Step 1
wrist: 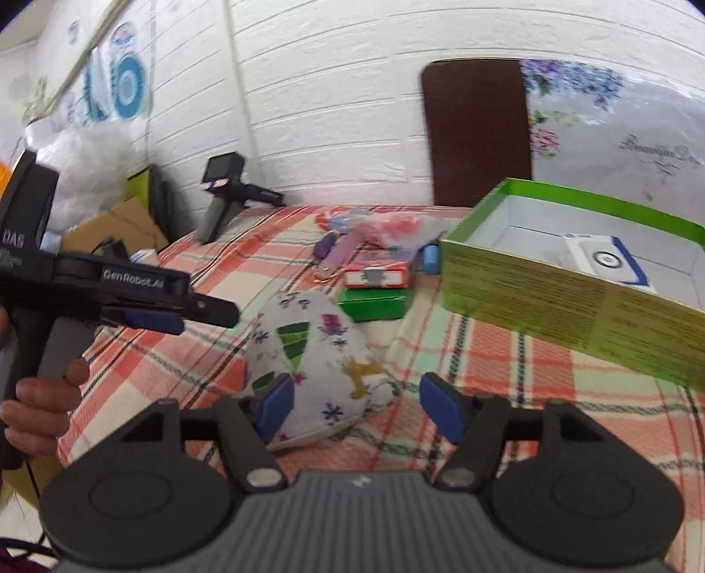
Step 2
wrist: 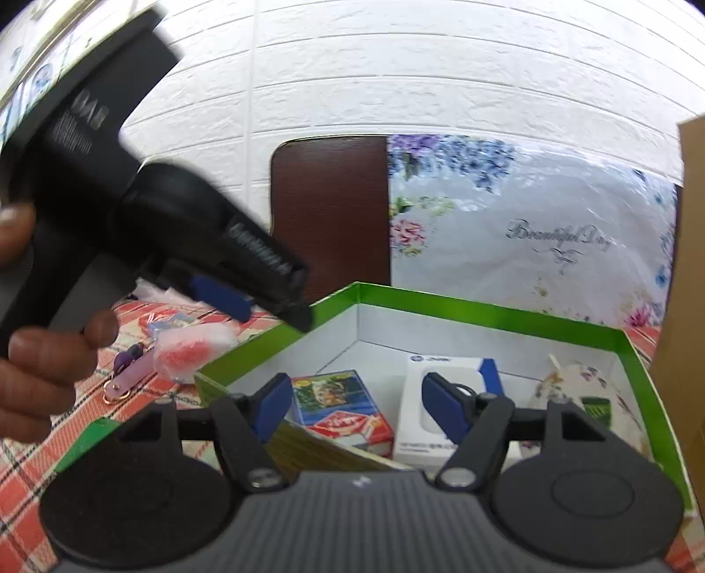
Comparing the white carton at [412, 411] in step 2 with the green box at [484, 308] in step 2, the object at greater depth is the green box.
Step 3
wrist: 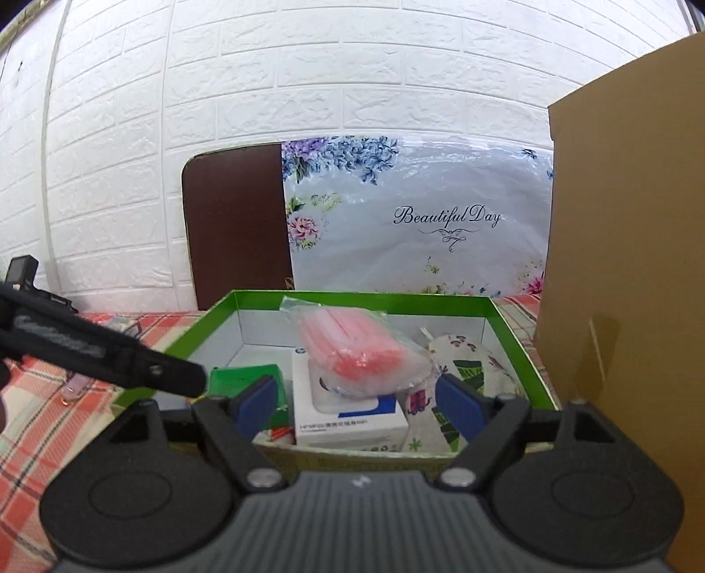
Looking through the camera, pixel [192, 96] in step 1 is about 59.0 cm away.
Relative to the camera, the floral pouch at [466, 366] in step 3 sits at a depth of 23.1 cm.
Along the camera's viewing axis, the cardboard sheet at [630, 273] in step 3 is 15.1 cm out.
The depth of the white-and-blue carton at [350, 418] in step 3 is 20.8 cm.
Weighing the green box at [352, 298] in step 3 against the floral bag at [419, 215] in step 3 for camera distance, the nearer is the green box.
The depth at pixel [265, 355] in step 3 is 34.2 cm.
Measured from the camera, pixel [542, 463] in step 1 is 5.5 cm away.
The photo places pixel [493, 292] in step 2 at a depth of 41.7 cm.
